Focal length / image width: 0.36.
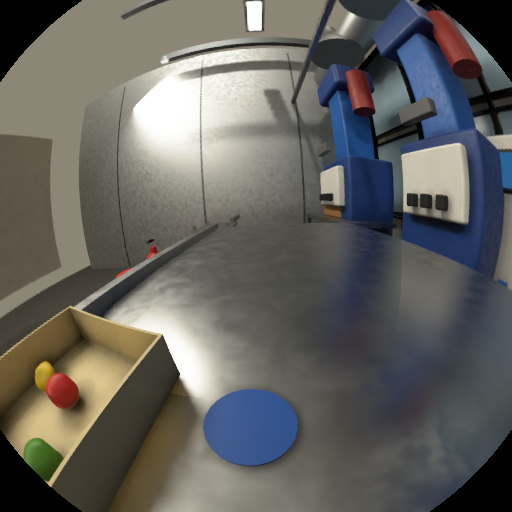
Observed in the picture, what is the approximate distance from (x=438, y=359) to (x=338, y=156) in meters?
2.192

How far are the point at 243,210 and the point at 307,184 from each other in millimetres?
1106

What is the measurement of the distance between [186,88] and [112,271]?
12.606 feet

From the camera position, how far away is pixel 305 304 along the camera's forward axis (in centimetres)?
27.0

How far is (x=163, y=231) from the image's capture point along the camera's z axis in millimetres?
2993

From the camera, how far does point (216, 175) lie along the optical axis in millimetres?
2720

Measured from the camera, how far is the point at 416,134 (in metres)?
1.309

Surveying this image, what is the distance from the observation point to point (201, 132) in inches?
98.36

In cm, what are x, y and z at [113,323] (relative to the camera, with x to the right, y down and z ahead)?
(-14.3, 6.8, 14.0)

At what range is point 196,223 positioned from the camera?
294.7cm

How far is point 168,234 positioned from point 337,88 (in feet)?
10.762

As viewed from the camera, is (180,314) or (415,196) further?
(415,196)

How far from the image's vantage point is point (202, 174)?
271.1cm

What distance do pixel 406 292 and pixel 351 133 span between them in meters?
1.943

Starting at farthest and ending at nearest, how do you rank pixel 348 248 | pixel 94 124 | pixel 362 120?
pixel 94 124 → pixel 362 120 → pixel 348 248

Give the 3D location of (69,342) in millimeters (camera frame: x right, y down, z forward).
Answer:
(-255, 118, 142)

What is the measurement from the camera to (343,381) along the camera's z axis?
5.13 inches

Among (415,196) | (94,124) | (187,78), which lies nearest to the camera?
(415,196)

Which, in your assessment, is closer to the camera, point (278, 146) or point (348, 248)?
point (348, 248)

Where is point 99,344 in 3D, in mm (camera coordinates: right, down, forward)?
(-205, 116, 163)

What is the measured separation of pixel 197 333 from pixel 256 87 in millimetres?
3575

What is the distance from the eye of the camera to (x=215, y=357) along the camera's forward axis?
0.176 meters

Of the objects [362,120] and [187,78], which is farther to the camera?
[187,78]
